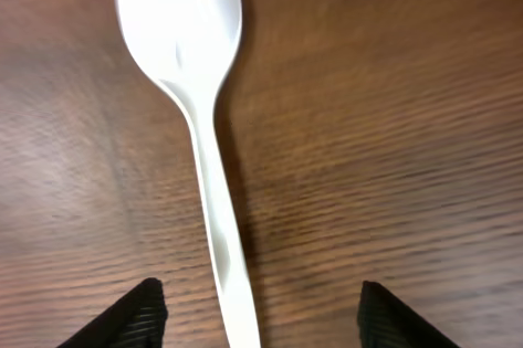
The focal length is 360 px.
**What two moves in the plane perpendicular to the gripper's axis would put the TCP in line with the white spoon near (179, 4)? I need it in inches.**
0.9 in left, then 2.8 in up

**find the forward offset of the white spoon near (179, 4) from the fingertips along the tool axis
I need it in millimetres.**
42 mm

